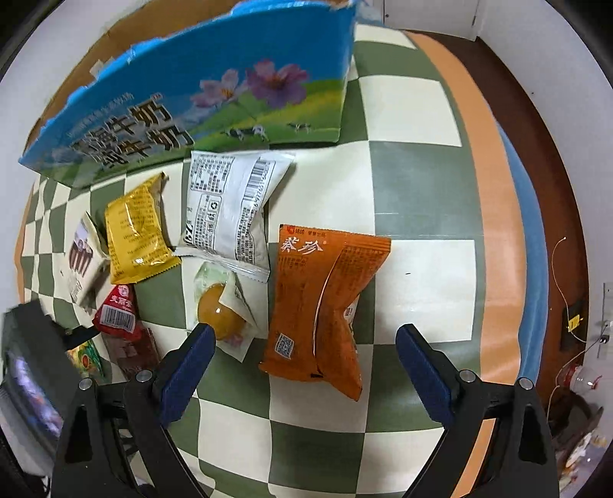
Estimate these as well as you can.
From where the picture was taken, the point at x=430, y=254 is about 14.5cm away.
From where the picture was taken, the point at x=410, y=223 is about 14.9cm away.
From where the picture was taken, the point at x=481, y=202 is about 13.6cm away.
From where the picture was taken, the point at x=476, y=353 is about 13.2cm away.
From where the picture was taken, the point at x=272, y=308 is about 16.5cm away.
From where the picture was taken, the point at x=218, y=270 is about 17.1cm away.
